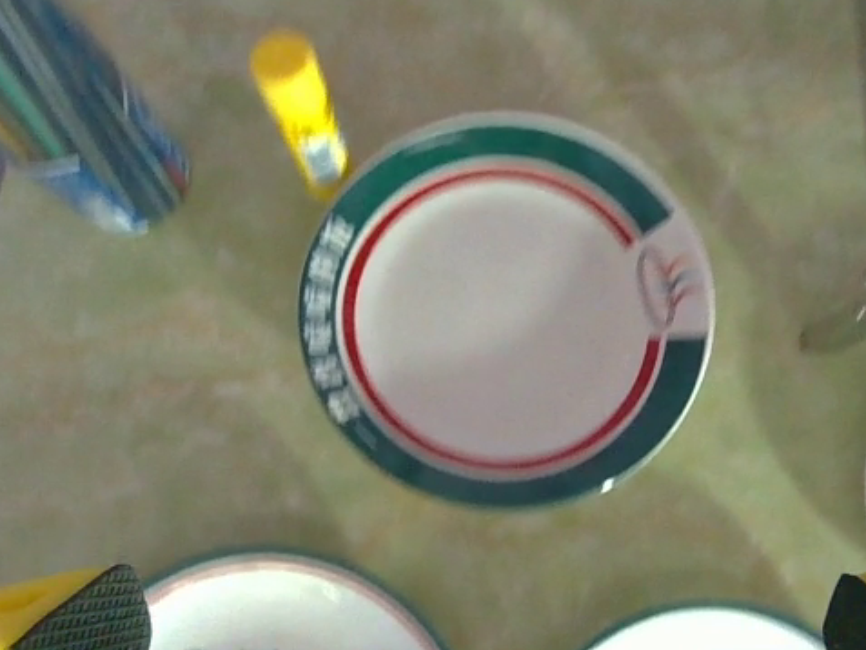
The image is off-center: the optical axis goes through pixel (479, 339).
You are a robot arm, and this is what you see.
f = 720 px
Write the position of the yellow cylinder relative to the camera as x, y, z, in cm, using the axes x forward, y left, z up. -> (28.8, 7.9, 11.2)
